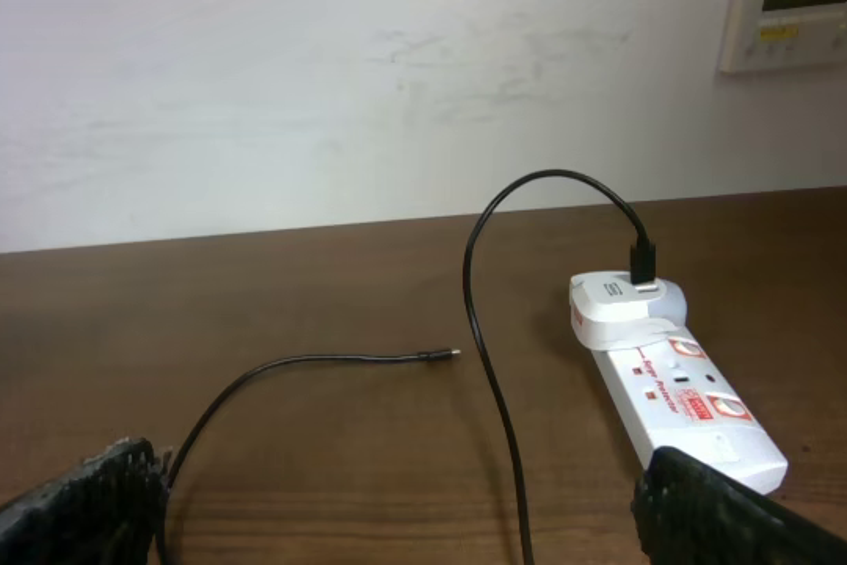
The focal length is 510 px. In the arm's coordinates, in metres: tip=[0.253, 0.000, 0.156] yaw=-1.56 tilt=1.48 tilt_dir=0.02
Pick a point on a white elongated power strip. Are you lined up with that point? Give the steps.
White elongated power strip: at (683, 408)
Spot straight below the gripper: below the image
Offset right in the image ≈ 0.142 m
Offset up in the image ≈ 0.149 m
Image right, in the arm's axes = (cos(yaw), sin(yaw)) = (cos(-1.56), sin(-1.56)) = (0.011, -1.000)
Image up, in the arm's axes = (-sin(yaw), cos(yaw)) = (1.000, 0.011)
Move = offset right · image right + offset up · image up = 0.142 · (0.011, -1.000) + 0.149 · (1.000, 0.011) = (0.151, -0.140) m
New position = tip + move = (0.253, 0.000) + (0.151, -0.140) = (0.404, -0.140) m
Distance to move = √(0.151² + (-0.140)²) = 0.206 m
Lined up (within 0.02 m)? 0.206 ≥ 0.02, so no
